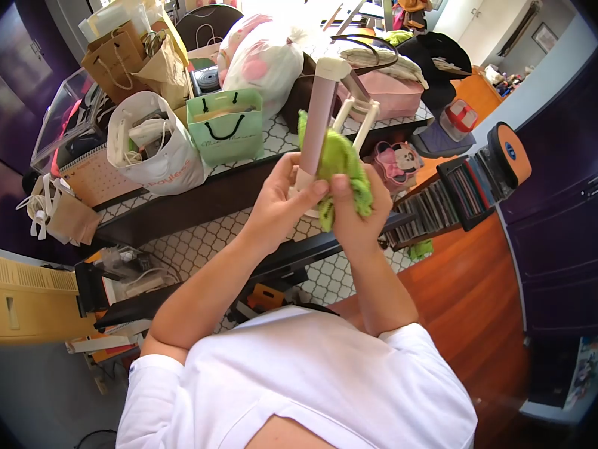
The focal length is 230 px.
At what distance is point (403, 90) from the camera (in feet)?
1.769

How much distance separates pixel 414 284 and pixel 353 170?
59.24 inches

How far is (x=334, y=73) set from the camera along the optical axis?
0.152 m

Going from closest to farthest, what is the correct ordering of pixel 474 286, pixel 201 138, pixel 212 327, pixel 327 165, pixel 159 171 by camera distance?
pixel 327 165, pixel 212 327, pixel 159 171, pixel 201 138, pixel 474 286

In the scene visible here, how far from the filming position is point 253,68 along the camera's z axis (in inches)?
14.14

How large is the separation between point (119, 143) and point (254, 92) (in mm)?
291

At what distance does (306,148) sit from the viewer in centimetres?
21.6

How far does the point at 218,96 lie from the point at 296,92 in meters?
0.194

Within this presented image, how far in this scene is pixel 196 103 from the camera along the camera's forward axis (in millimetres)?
395

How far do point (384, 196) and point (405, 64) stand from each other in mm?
628

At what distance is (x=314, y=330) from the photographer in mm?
248

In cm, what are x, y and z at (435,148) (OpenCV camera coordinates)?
(56.2, -30.2, 78.0)

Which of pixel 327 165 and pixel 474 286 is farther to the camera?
pixel 474 286

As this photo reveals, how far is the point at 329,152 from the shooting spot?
0.700 ft

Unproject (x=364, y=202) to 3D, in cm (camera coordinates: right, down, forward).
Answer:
(6.2, -2.0, 21.1)

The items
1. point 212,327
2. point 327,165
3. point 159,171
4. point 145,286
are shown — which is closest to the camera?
point 327,165

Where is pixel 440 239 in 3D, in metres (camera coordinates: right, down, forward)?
(1.061, 0.123, 1.484)

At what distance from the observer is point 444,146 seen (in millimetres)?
785

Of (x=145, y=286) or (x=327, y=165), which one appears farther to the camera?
(x=145, y=286)

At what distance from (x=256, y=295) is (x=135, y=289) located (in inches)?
20.72

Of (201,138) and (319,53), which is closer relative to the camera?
(201,138)

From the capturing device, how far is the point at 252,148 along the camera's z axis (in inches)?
19.11

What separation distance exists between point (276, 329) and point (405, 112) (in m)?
0.696
